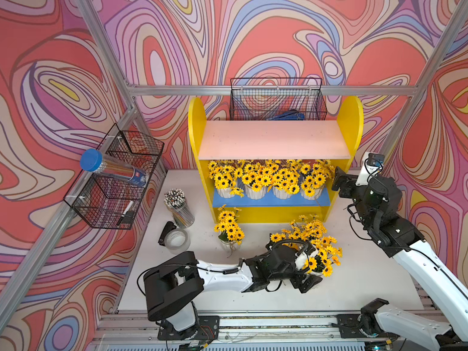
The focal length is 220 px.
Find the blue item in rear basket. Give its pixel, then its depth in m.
(294, 115), 0.896 m
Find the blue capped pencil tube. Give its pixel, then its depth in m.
(94, 161), 0.625 m
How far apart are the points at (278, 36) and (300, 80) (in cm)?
18.2
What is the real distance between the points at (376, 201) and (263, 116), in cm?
69.9
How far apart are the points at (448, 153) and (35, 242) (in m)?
1.267
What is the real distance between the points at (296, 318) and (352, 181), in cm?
52.2
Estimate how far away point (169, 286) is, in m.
0.466
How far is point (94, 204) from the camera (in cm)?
70.5
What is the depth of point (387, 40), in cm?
79.5
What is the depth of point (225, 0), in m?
0.716
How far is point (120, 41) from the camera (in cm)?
78.5
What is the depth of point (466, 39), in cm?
71.9
